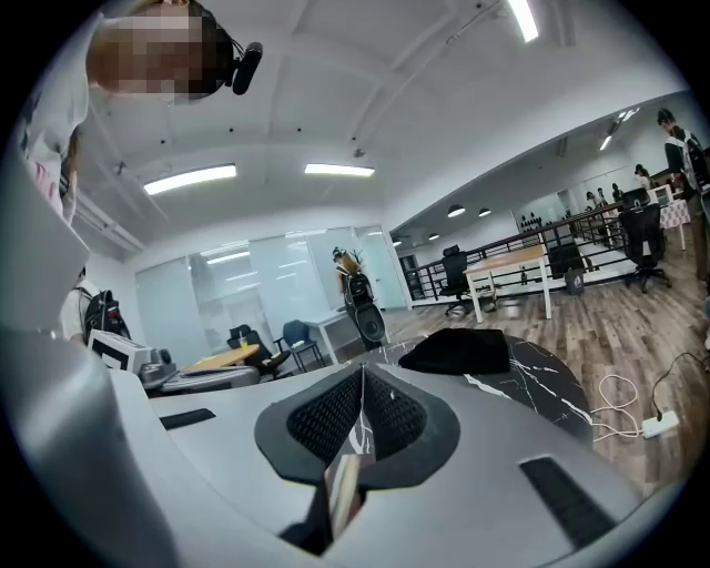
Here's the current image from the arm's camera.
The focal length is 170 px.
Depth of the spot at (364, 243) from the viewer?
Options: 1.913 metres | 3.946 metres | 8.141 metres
3.946 metres
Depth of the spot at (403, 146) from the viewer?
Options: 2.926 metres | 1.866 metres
2.926 metres
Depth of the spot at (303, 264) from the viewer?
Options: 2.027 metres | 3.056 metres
3.056 metres
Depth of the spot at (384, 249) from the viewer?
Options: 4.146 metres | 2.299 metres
4.146 metres
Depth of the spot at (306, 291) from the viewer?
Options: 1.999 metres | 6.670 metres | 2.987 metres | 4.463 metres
2.987 metres
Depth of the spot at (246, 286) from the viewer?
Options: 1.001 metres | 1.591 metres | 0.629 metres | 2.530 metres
2.530 metres
